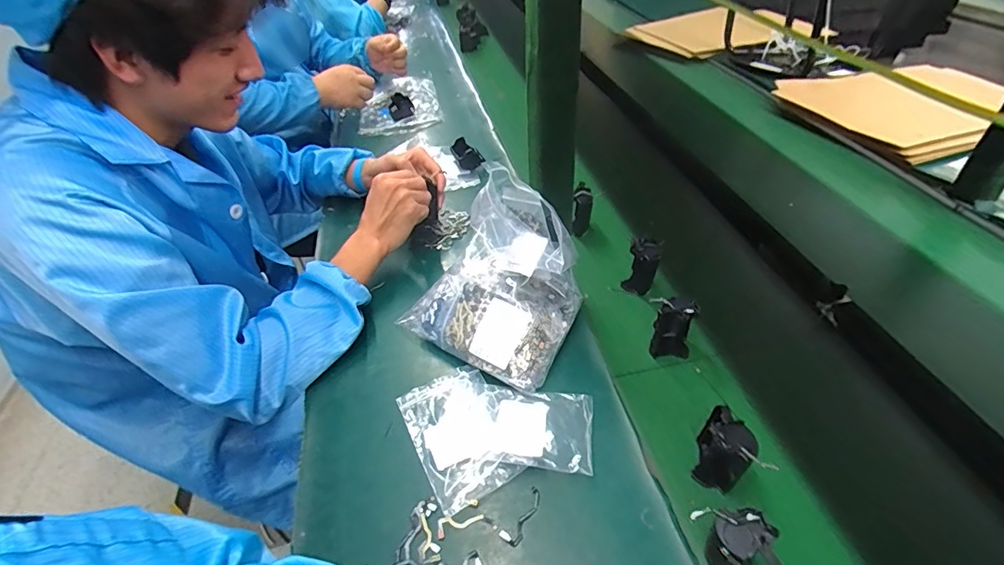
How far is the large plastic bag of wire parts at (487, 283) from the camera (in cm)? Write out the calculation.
Opposite edges: (547, 202), (459, 360)
Actual size ≈ 21.6 cm
Apparent size = √((547 − 459)² + (360 − 202)²) = 181 px
Focal length ≈ 480 px
Distance = focal length × actual size ÷ apparent size = 480 × 21.6 ÷ 181 = 57.3 cm
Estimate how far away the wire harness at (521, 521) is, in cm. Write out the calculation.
Opposite edges: (540, 493), (503, 542)
Actual size ≈ 5.6 cm
Apparent size = √((540 − 503)² + (542 − 493)²) = 61 px
Distance = focal length × actual size ÷ apparent size = 480 × 5.6 ÷ 61 = 44.1 cm
